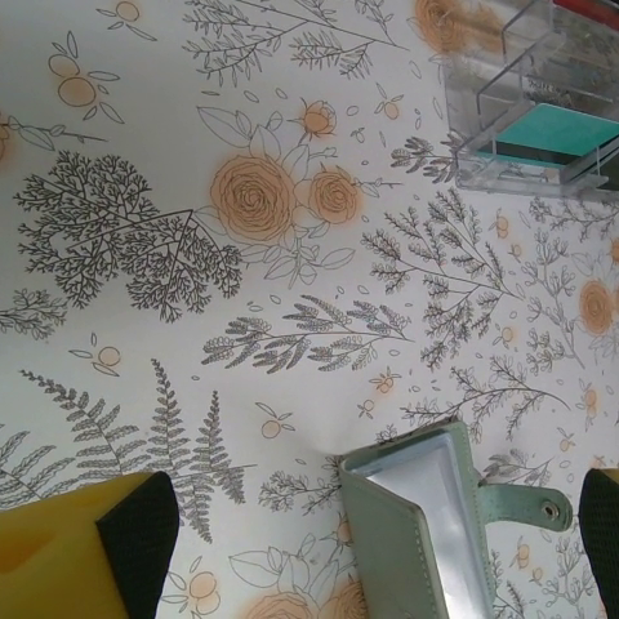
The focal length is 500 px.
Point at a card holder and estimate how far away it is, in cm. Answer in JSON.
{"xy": [399, 551], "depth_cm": 19.8}
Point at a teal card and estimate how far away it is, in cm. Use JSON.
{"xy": [548, 128], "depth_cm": 28.5}
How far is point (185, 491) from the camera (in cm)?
20.2
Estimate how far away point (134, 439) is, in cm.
19.3
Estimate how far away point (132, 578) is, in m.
0.078
